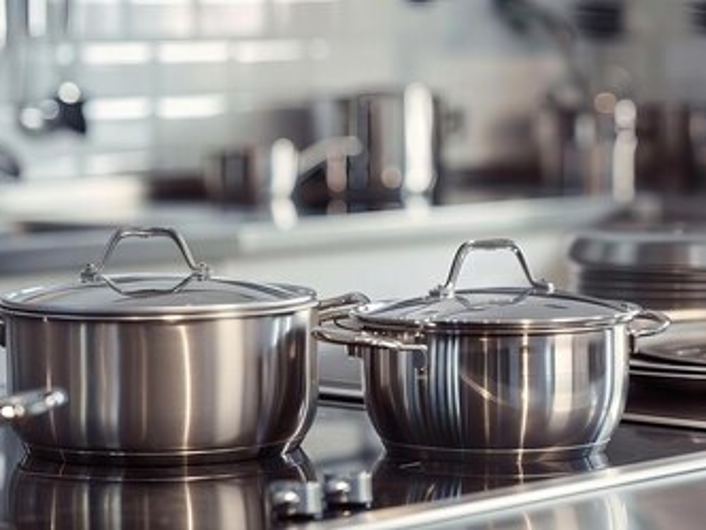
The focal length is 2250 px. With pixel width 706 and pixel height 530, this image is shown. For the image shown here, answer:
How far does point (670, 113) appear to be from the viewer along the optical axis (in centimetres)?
470

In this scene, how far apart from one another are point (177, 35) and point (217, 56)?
0.32 feet

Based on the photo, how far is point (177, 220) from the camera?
12.2 ft

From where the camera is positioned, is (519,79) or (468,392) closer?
(468,392)

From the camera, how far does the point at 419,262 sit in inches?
151

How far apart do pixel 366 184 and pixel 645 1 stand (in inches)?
40.5

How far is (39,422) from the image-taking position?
1.45m

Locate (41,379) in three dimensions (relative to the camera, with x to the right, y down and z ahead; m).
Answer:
(-0.19, 0.07, 1.41)

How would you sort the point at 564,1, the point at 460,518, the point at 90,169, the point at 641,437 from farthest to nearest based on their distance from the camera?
the point at 564,1
the point at 90,169
the point at 641,437
the point at 460,518

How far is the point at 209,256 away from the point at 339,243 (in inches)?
12.1

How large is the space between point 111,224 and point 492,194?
1.03 meters

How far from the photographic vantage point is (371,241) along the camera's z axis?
3.77 meters

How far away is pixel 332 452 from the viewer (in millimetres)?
1527

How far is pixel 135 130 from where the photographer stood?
164 inches

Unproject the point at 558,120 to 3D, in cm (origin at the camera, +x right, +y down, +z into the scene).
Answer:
(42, -30, 459)

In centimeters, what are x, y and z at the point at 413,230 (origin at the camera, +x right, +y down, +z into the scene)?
(10, -6, 382)

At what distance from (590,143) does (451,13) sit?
43 centimetres

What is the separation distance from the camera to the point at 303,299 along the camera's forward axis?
1.45 meters

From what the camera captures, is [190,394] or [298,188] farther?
[298,188]

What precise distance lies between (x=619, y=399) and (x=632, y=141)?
9.98ft

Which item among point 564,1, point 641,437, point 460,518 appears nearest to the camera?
point 460,518

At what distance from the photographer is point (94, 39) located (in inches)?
160

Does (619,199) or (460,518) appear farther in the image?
(619,199)
